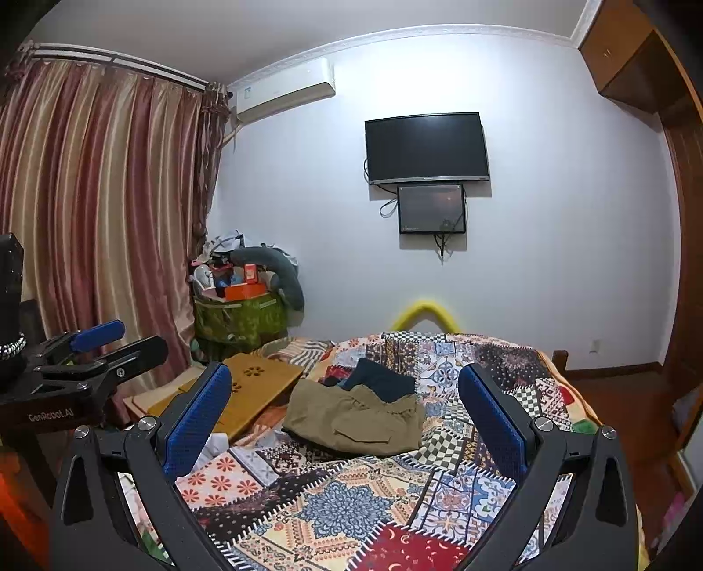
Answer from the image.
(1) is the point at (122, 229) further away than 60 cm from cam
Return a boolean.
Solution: true
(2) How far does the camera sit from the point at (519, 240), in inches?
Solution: I'd say 53.5 in.
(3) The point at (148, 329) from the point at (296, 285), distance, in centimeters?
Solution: Straight line: 106.9 cm.
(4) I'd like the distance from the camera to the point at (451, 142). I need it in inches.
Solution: I'd say 52.6 in.
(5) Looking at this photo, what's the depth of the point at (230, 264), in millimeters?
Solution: 1890 mm or so.
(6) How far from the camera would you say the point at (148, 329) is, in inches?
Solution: Looks like 55.0 in.
